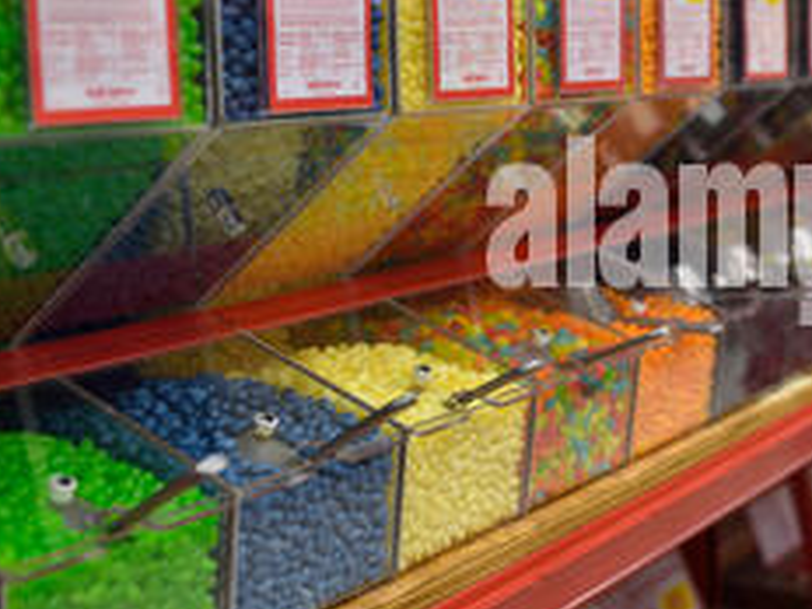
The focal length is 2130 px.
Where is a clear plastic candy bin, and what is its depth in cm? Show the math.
Location: (271, 474)
Edges: (176, 355), (362, 589)
Size in the image = √((362 − 176)² + (589 − 355)²) = 299 px
True size ≈ 23.9 cm
Distance = focal length × true size ÷ size in the image = 2130 × 23.9 ÷ 299 = 170.3 cm
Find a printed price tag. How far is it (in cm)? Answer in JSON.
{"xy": [99, 15], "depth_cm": 149.5}
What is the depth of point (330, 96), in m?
1.69
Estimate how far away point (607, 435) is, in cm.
203.6
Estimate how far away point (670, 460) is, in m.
2.11
